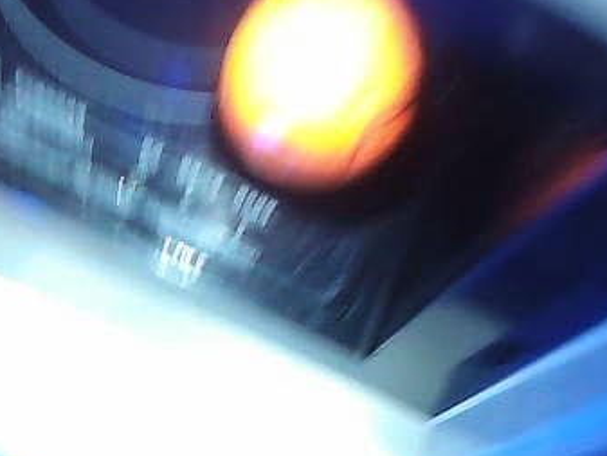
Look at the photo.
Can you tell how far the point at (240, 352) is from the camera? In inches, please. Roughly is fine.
14 inches

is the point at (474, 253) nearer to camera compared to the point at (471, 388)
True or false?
true

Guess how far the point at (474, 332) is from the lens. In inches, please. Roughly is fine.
10 inches

